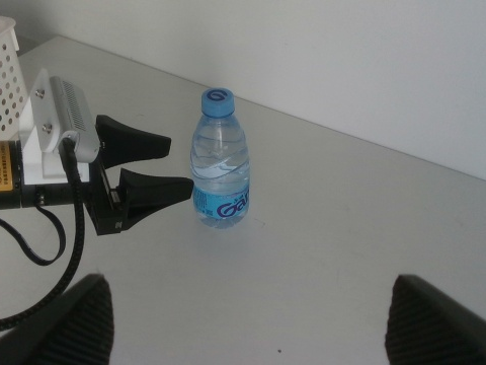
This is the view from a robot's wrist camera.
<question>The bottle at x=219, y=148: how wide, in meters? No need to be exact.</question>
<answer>0.06 meters</answer>
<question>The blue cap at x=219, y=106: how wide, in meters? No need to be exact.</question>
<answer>0.03 meters</answer>
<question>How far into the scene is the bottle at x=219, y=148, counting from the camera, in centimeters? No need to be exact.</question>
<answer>47 centimeters</answer>
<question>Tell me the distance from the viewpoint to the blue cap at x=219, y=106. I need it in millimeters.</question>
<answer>447 millimeters</answer>
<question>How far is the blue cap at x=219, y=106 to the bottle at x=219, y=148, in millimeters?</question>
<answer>44 millimeters</answer>
